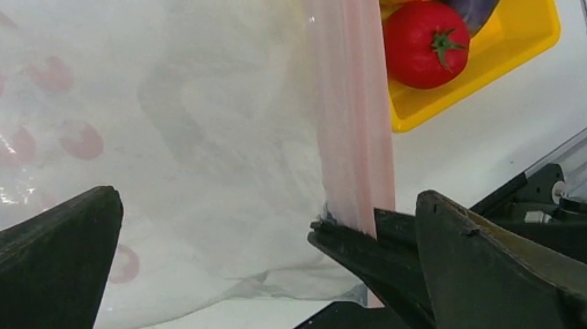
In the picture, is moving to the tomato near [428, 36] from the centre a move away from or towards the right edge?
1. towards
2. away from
1. towards
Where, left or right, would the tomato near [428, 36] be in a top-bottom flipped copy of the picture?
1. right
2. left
1. right
